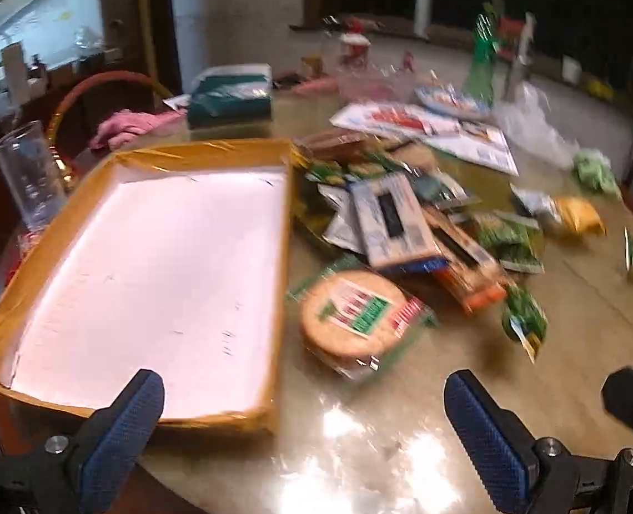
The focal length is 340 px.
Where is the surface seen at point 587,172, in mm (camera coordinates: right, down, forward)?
(504, -165, 473)

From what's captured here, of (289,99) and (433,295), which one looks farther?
(289,99)

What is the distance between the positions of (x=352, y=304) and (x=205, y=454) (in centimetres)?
14.0

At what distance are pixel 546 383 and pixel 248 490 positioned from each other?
0.804 ft

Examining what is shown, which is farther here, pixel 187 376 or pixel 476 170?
pixel 476 170

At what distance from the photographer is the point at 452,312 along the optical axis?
282mm

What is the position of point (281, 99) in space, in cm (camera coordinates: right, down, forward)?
(-7.3, -34.7, 69.4)

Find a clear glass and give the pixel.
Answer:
(29, 179)

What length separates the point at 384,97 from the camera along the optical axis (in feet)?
2.083

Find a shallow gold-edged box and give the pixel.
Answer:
(1, 351)

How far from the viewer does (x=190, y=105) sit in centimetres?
47.0

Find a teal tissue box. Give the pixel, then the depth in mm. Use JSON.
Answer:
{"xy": [229, 98], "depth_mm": 482}

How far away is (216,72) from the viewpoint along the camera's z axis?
1.529ft

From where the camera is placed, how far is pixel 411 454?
7.52 inches

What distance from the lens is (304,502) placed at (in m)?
0.168

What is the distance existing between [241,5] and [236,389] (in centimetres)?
188.2

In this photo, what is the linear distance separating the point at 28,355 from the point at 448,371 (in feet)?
1.080

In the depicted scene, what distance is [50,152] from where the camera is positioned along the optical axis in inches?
13.88

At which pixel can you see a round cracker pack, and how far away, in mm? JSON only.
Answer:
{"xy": [357, 315], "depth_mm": 214}

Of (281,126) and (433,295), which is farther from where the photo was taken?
(281,126)

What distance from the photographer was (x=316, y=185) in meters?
0.321
